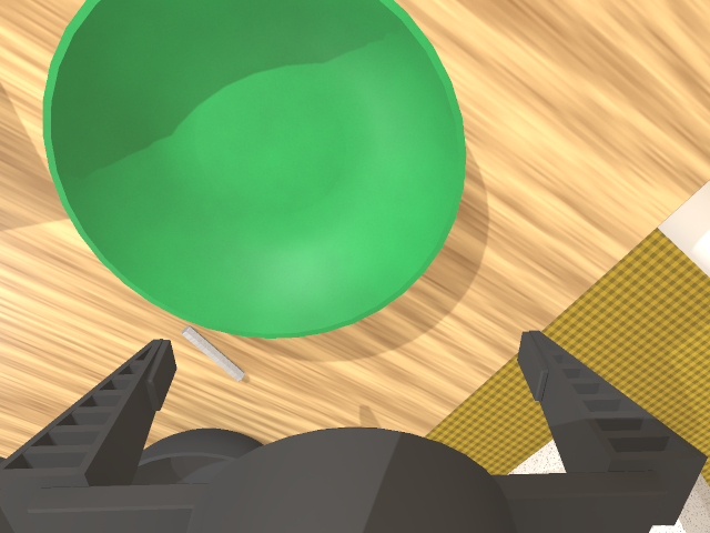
Prompt: Tell me the distance from the camera to the bowl at pixel (x=255, y=156).
(a) 48.6 cm
(b) 24.7 cm
Response: b

Prompt: what is distance of the spot at pixel (x=440, y=2) to the camera
(a) 94.7 cm
(b) 21.7 cm
(c) 45.3 cm
Response: b

Prompt: Say how far the bowl at pixel (x=255, y=156) is from the spot at pixel (x=440, y=2).
(a) 10.5 cm
(b) 19.1 cm
Response: a

Prompt: How big is the depth gap between the spot at pixel (x=587, y=222) and the spot at pixel (x=98, y=149)?
(a) 10.0 cm
(b) 41.7 cm
(c) 20.4 cm
(d) 4.9 cm
Response: d

Prompt: Camera distance of the spot at pixel (x=58, y=190)?
(a) 36.1 cm
(b) 21.5 cm
(c) 7.6 cm
(d) 12.8 cm
Response: b

Prompt: How long would a straight line from the spot at pixel (x=575, y=98) to the spot at pixel (x=488, y=39) be?
(a) 2.6 cm
(b) 1.3 cm
(c) 4.9 cm
(d) 9.5 cm
Response: c

Prompt: Estimate the distance from the camera to the spot at pixel (x=488, y=39).
(a) 22.4 cm
(b) 15.2 cm
Response: a

